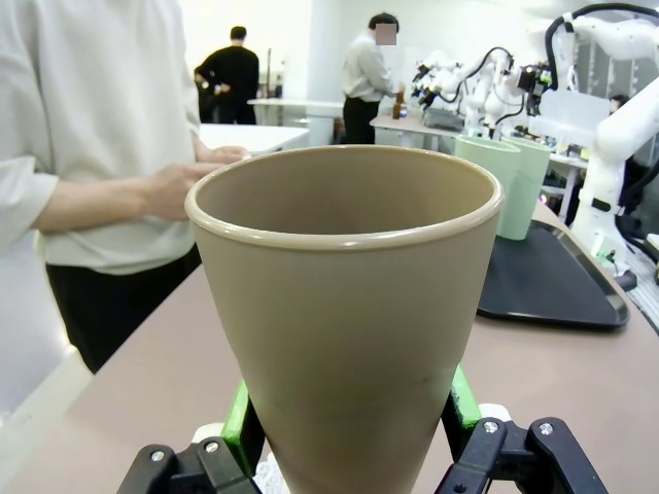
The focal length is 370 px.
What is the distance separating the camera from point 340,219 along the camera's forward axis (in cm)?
13.0

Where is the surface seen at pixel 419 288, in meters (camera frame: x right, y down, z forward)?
(0.017, 0.006, 0.067)

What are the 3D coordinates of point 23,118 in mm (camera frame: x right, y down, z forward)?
(-373, -165, 326)

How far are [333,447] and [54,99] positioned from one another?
1.616ft

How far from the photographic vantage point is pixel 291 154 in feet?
0.390

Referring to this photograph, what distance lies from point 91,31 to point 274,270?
0.515 m

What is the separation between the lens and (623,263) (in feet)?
2.654

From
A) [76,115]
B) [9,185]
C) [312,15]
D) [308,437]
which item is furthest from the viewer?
[312,15]

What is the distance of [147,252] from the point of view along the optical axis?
51.4cm

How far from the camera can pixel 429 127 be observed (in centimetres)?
220.8

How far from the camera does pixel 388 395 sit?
0.081 metres

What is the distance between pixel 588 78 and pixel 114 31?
5.712 metres

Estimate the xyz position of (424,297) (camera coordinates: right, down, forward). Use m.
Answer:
(0.018, 0.008, 0.069)

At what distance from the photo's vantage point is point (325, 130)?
3.873 meters

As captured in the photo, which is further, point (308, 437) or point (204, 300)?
point (204, 300)

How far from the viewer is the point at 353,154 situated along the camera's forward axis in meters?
0.123

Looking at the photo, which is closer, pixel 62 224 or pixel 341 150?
pixel 341 150

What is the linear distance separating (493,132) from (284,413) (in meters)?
2.391

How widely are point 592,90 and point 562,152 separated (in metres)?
3.210

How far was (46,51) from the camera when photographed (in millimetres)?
315

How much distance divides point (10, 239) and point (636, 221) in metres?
2.923

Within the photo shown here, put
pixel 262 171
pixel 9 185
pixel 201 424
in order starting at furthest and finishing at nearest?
pixel 9 185
pixel 201 424
pixel 262 171

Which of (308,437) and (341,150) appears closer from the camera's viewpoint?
(308,437)
